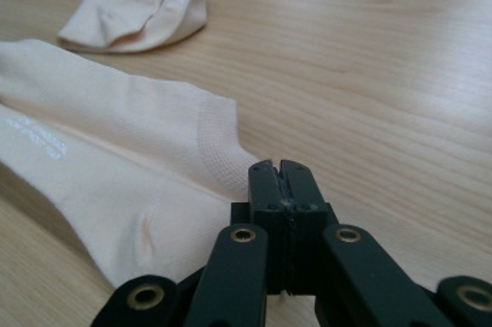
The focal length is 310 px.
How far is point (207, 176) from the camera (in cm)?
11.9
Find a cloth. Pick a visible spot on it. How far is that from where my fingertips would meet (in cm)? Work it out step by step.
Where the fingertips would meet: pixel (276, 187), depth: about 11.2 cm
Cloth: pixel (114, 26), depth: about 22.0 cm
Forward = object depth - fingertip depth = 22.0 - 11.2 = 10.8 cm
Right of the fingertips: about -10.8 cm
Down from the fingertips: about -11.0 cm
Total distance = sqrt(forward^2 + right^2 + down^2) = sqrt(10.8^2 + (-10.8)^2 + (-11.0)^2) = 18.8 cm
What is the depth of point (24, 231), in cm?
14.8
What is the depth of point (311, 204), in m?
0.080
